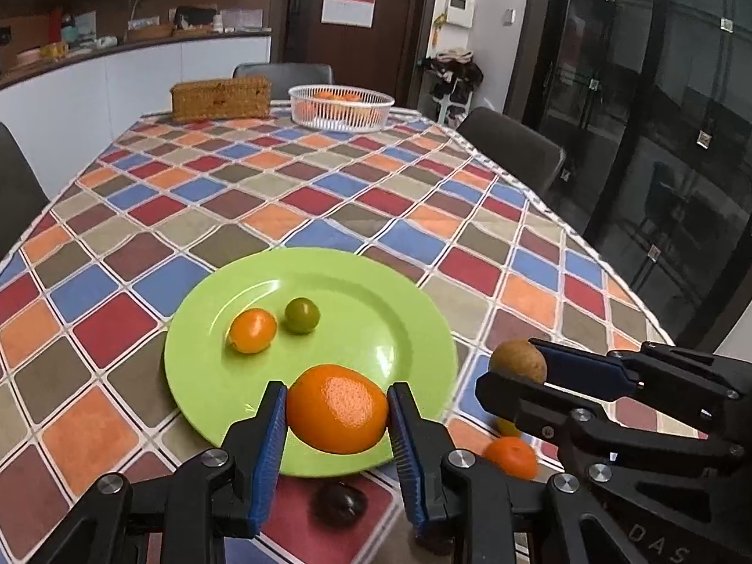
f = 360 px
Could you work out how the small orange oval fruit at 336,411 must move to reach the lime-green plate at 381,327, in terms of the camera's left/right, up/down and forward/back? right: 3.7 centimeters, up: 1.2 centimeters, forward: 19.2 centimeters
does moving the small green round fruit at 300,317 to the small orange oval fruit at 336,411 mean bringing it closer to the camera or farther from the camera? closer
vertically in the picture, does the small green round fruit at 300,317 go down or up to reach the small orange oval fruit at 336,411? down
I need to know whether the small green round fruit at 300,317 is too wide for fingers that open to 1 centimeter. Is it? yes
